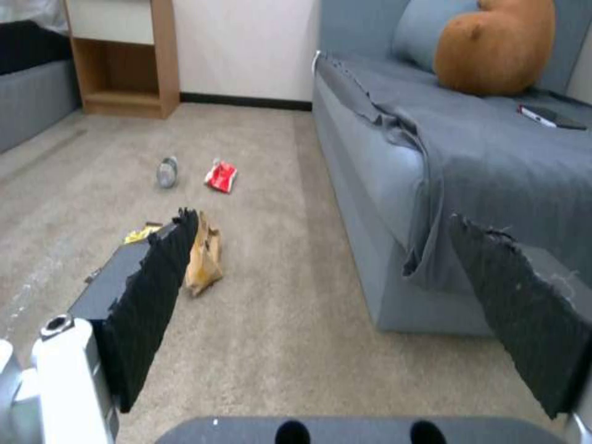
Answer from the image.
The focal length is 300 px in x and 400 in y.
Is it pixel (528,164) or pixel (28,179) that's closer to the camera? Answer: pixel (528,164)
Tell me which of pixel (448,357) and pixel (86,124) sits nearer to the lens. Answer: pixel (448,357)
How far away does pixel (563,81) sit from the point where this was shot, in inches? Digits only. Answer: 43.6
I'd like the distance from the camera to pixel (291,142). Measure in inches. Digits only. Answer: 57.9
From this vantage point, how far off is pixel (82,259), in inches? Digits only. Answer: 28.3
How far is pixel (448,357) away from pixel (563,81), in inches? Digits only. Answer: 41.3
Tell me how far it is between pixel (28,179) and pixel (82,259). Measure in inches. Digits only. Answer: 19.2
